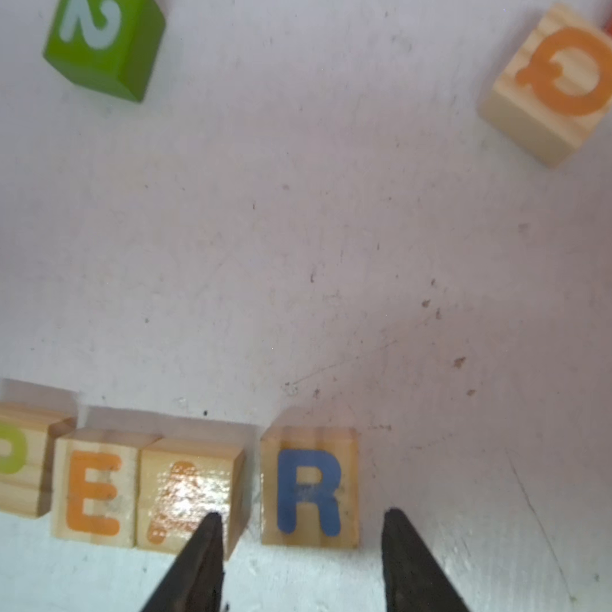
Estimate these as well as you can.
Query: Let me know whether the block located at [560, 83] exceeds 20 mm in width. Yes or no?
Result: yes
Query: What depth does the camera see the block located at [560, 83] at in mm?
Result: 112
